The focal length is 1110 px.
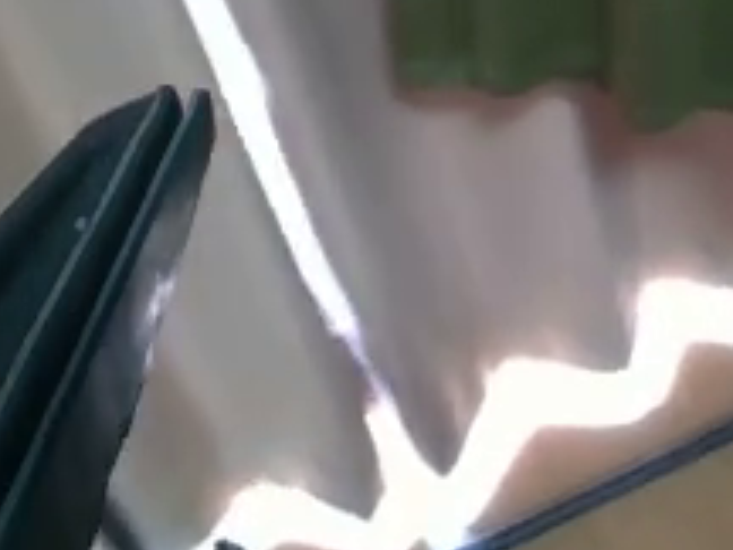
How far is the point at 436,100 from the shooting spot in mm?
799

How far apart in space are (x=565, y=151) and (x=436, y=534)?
0.380m

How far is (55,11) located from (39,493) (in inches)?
24.06

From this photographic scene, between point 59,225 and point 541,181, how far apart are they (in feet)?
2.462

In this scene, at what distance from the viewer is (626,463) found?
3.313 ft

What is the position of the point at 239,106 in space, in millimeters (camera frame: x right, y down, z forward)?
(-79, -109, 729)

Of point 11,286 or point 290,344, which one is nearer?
point 11,286

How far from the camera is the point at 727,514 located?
0.956 meters

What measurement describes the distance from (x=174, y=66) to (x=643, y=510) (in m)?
0.563

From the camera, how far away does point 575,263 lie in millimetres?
935

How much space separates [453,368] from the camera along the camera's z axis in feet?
3.233

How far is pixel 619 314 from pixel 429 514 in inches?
9.72

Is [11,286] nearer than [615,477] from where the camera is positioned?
Yes

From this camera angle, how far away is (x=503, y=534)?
1000 millimetres

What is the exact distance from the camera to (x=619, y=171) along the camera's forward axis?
0.873 metres

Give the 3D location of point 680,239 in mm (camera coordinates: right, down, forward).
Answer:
(280, -32, 976)

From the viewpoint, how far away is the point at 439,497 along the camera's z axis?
1034mm

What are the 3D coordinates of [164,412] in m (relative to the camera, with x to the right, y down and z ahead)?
(-0.158, 0.107, 0.956)

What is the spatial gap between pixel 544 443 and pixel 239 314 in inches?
13.22

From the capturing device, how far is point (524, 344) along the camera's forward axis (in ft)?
3.368

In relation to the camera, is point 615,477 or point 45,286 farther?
point 615,477
